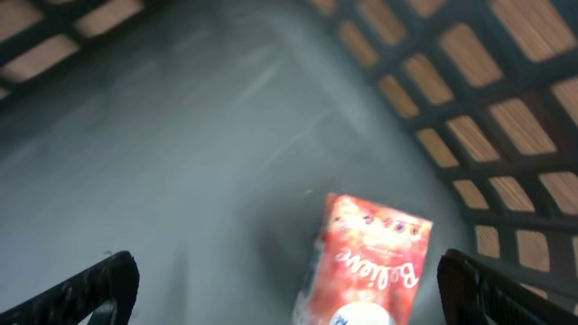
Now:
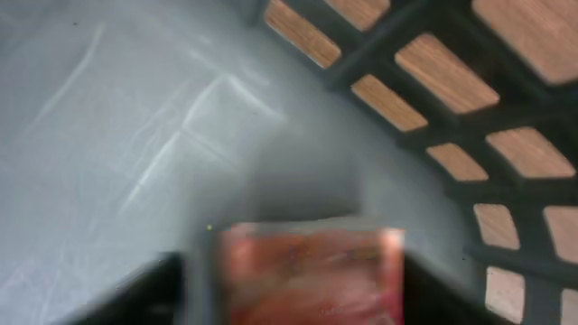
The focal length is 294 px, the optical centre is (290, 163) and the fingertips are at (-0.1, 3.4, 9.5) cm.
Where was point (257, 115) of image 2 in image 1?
[355, 134]
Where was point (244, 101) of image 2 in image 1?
[349, 123]
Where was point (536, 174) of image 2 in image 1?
[515, 209]
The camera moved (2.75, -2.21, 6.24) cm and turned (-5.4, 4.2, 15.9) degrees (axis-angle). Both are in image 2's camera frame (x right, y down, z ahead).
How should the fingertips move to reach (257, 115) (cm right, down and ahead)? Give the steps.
Same point in image 1: (355, 134)
Lens distortion: small
With the camera's turn undone = (355, 134) rotated by (5.4, -4.2, -15.9) degrees = (320, 93)
Shift in x = 320 - 257 = 63 px
Pixels from centre = 320 - 290 = 30 px
Depth = (focal length · move right - pixels from centre · move ahead) / shift = (294 · 2.75 - 30 · 6.24) / 63 = (808.5 - 187.2) / 63 = 621.3 / 63 = 9.9 cm
Right of the camera = (x - centre x) · depth / focal length = (257 - 290) · 9.9 / 294 = -1.1 cm
Down from the camera = (y - centre y) · depth / focal length = (115 - 163) · 9.9 / 294 = -1.6 cm
Offset = (right, down, depth) - fingertips = (-1.1, -1.6, 9.9) - (-0.1, 3.4, 9.5) = (-1.0, -5.0, 0.4) cm
Would the fingertips close on that exact spot? no
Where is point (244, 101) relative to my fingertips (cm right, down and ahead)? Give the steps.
Same point in image 1: (349, 123)
Lens distortion: small
With the camera's turn undone = (349, 123) rotated by (5.4, -4.2, -15.9) degrees = (311, 83)
Shift in x = 311 - 244 = 67 px
Pixels from centre = 311 - 290 = 21 px
Depth = (focal length · move right - pixels from centre · move ahead) / shift = (294 · 2.75 - 21 · 6.24) / 67 = (808.5 - 131.04) / 67 = 677.46 / 67 = 10.1 cm
Right of the camera = (x - centre x) · depth / focal length = (244 - 290) · 10.1 / 294 = -1.6 cm
Down from the camera = (y - centre y) · depth / focal length = (101 - 163) · 10.1 / 294 = -2.1 cm
Offset = (right, down, depth) - fingertips = (-1.6, -2.1, 10.1) - (-0.1, 3.4, 9.5) = (-1.5, -5.5, 0.6) cm
Would the fingertips close on that exact spot? no
